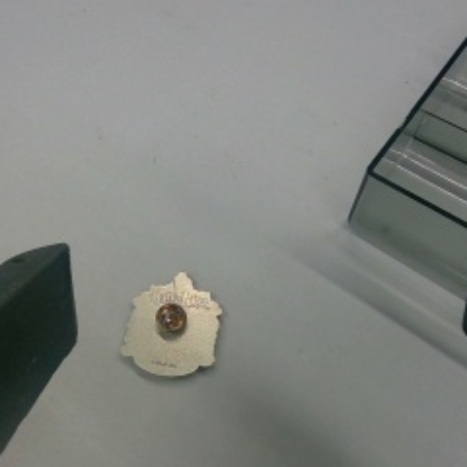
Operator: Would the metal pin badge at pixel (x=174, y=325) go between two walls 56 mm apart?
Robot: Yes
